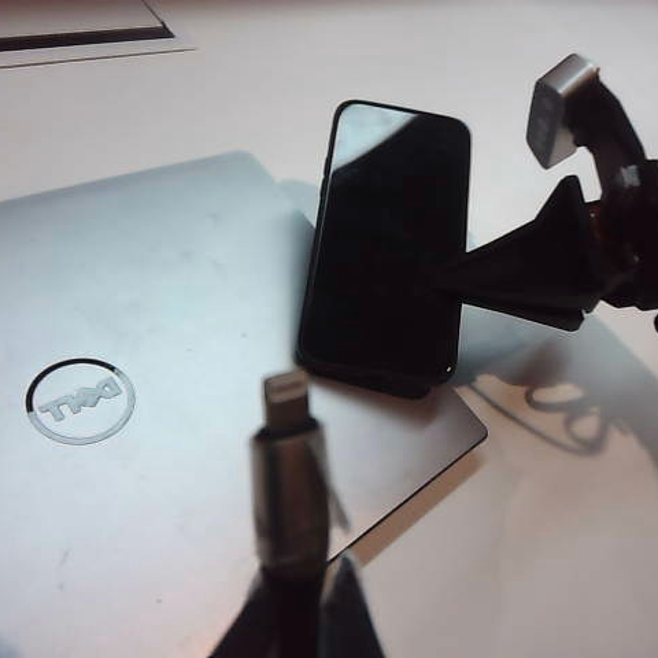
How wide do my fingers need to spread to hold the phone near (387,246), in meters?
0.077
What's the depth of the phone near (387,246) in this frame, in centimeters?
33.0
